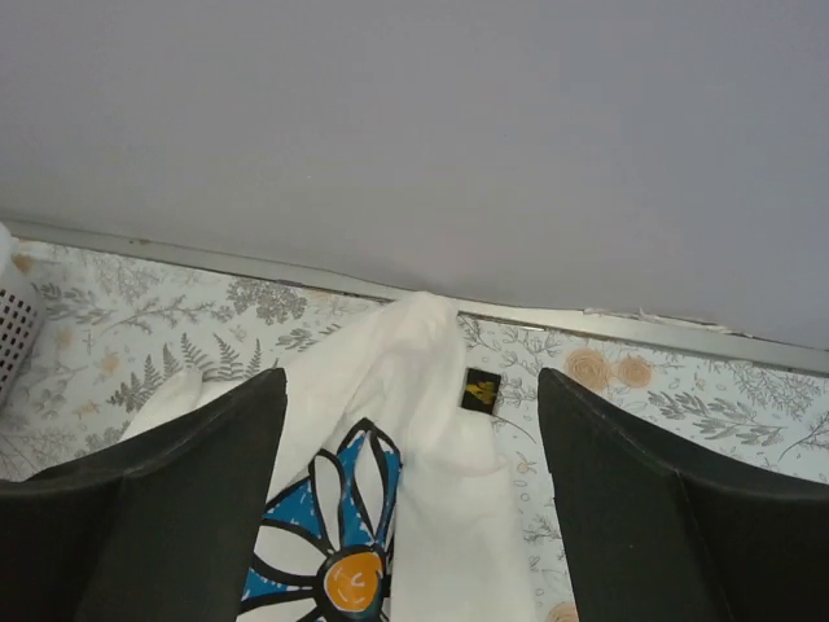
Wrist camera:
How far in front of the end effector tip, along its axis, is the cloth @ (378, 446)? Reply in plain English.
Answer:
The axial distance from the jaws to the cloth @ (378, 446) is 109 mm.
Does reaching the cloth @ (378, 446) mean moving the hand left or right? Reply in plain English.
Answer:
The lateral correction needed for the cloth @ (378, 446) is to the left.
